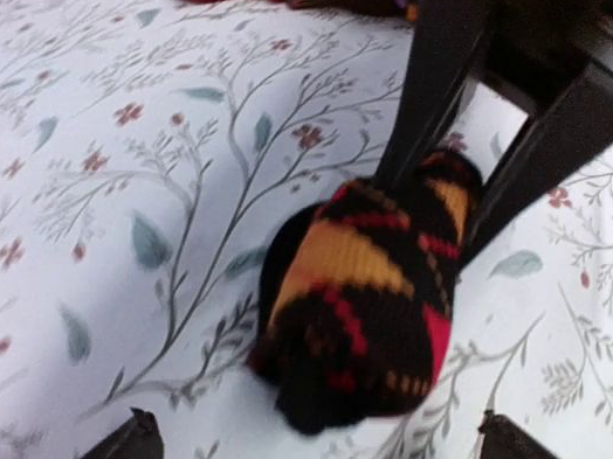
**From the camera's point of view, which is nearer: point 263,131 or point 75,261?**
point 75,261

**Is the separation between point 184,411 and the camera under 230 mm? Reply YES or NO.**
YES

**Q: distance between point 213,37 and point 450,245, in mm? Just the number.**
213

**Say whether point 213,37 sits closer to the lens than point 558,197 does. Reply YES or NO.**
NO

